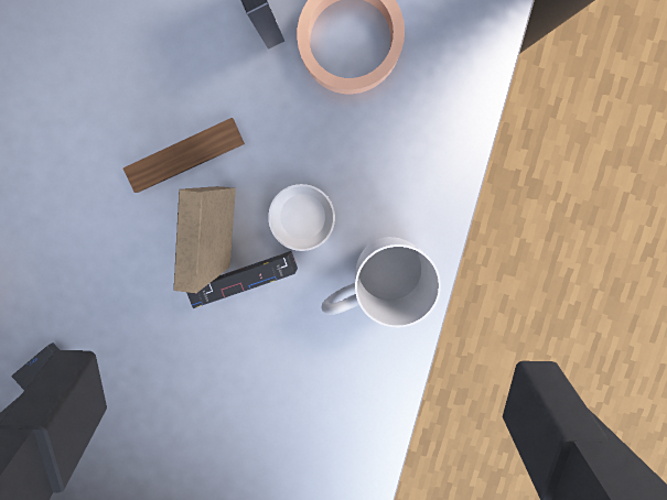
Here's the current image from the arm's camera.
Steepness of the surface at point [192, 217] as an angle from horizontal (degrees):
0
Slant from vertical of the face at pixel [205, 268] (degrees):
0
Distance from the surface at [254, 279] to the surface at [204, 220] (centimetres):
9.9
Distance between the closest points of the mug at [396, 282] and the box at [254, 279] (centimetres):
3.7
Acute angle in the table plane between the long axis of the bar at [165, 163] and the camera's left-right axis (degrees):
23
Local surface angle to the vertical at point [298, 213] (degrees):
90
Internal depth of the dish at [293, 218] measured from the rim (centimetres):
1.3
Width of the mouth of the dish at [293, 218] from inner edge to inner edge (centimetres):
6.1
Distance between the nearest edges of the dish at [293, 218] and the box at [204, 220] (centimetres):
3.7
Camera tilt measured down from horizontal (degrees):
81
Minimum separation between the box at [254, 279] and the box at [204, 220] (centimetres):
0.5
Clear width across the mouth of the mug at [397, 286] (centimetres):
6.8
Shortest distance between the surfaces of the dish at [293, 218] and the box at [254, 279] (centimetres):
0.4
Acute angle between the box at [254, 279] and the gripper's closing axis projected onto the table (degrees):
21
